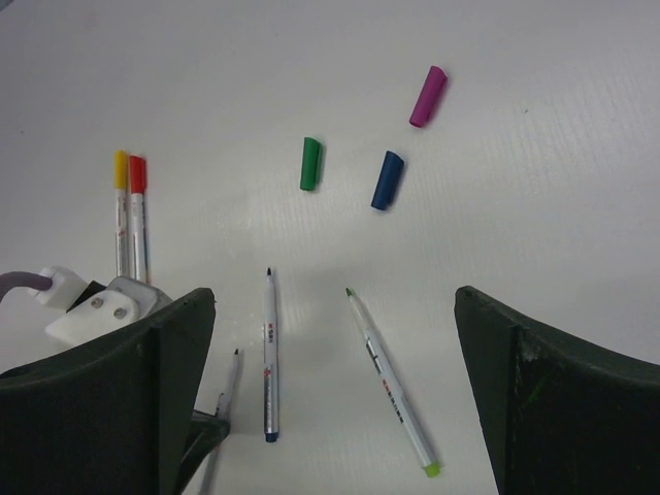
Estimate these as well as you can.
Query: Find the real distance, not the image one, between the spot at pixel (x=112, y=150) and the spot at pixel (x=605, y=404).
a) 87 centimetres
b) 151 centimetres
c) 50 centimetres
Result: c
Query: From the camera's point of view, which is nearer: the spot at pixel (x=112, y=150) or the spot at pixel (x=460, y=237)?
a) the spot at pixel (x=460, y=237)
b) the spot at pixel (x=112, y=150)
Result: a
Query: Is it the spot at pixel (x=605, y=404) or the spot at pixel (x=614, y=106) that's farther from the camera?
a) the spot at pixel (x=614, y=106)
b) the spot at pixel (x=605, y=404)
Result: a
Query: Estimate depth: the spot at pixel (x=406, y=329).
a) 97 centimetres
b) 28 centimetres
c) 15 centimetres
d) 52 centimetres
Result: b
Query: Tell me how far into the scene the spot at pixel (x=90, y=355) sits, measured from the camera.
a) 9 centimetres
b) 26 centimetres
c) 12 centimetres
d) 18 centimetres
Result: a
Query: Let me know the depth of the spot at pixel (x=380, y=55).
a) 31 centimetres
b) 16 centimetres
Result: a
